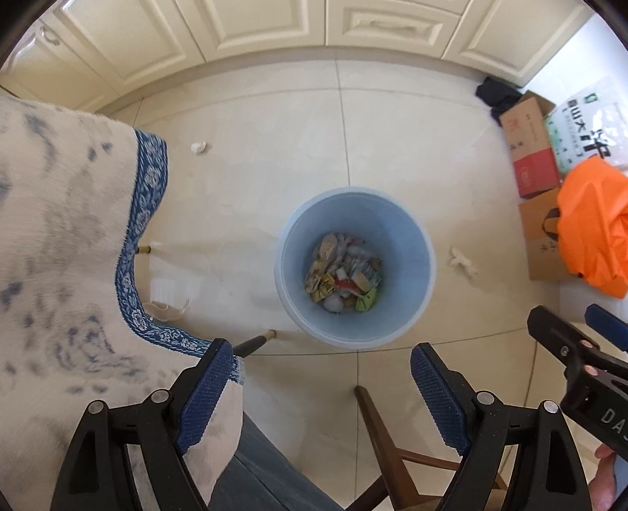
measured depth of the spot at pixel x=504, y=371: 57.3cm
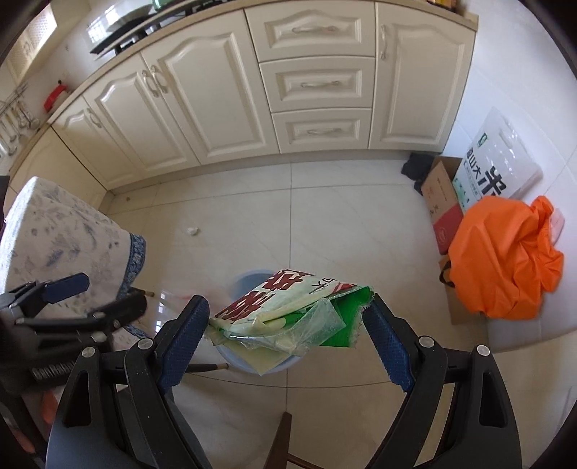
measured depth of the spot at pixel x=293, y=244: 83.5cm
